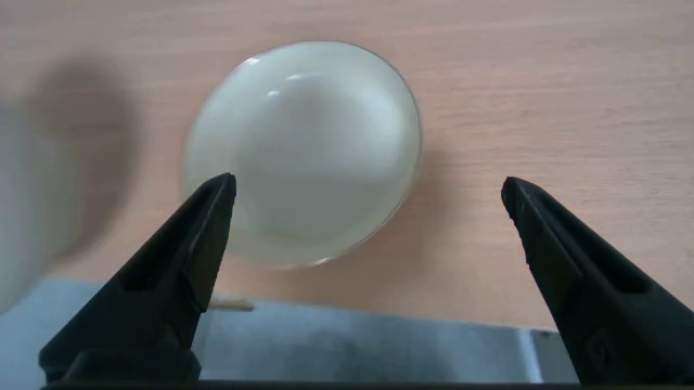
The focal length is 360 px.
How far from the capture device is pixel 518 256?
0.620ft

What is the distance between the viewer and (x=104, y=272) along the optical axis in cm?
23.6

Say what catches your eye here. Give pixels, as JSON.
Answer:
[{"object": "shallow bowl", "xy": [304, 152]}]
